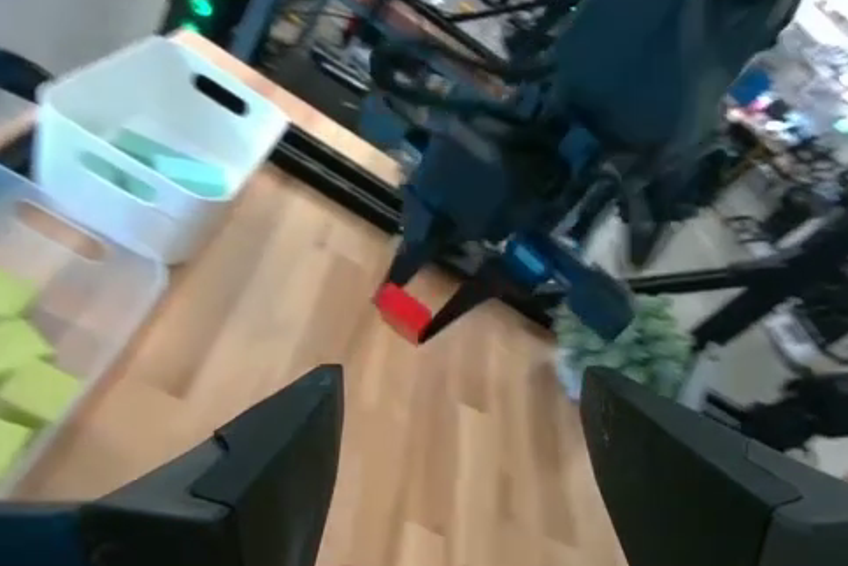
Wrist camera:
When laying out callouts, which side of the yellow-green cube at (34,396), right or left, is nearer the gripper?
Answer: Right
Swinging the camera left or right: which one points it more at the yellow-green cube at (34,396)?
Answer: Left
